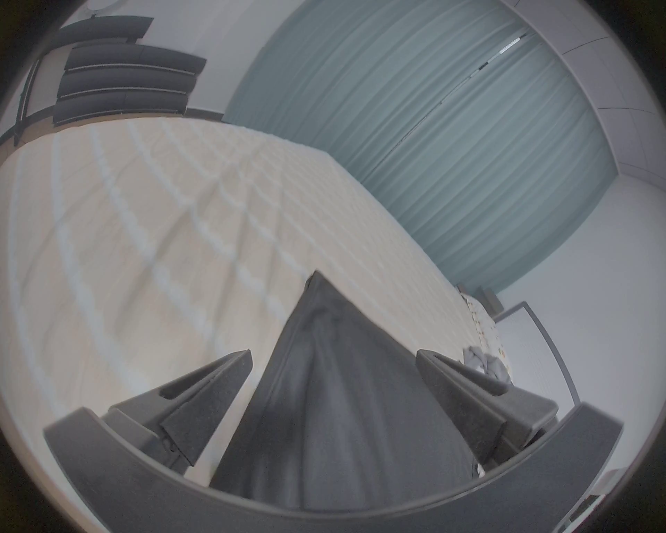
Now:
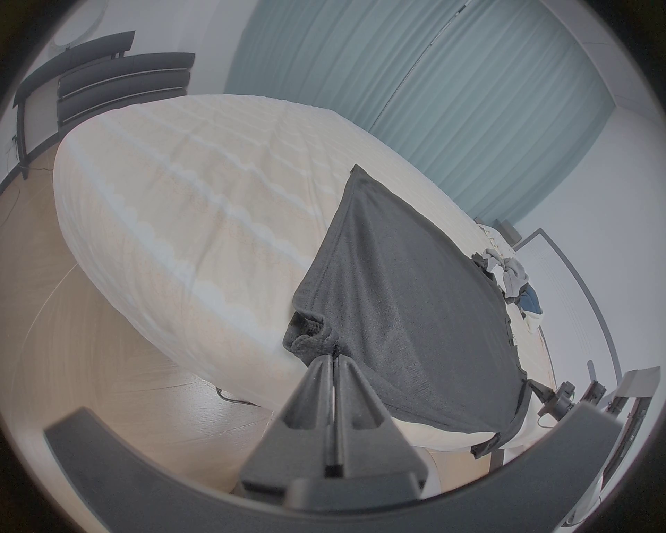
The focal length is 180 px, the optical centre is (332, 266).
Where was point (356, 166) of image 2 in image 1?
[316, 273]
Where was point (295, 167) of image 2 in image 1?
[188, 305]
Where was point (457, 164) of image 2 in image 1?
[449, 228]
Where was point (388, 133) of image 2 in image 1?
[383, 186]
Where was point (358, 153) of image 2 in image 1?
[335, 228]
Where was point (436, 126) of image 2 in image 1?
[434, 186]
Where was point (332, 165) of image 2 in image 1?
[273, 276]
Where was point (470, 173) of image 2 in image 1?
[461, 238]
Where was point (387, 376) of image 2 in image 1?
out of view
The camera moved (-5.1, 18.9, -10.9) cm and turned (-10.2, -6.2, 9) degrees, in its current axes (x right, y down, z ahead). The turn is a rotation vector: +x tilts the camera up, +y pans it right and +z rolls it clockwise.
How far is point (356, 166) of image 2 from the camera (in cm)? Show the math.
In image 1: (316, 273)
Lens distortion: too large to triangulate
Depth ~ 37.6 cm
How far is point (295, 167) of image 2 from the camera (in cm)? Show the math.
In image 1: (188, 305)
Lens distortion: too large to triangulate
Depth ~ 26.5 cm
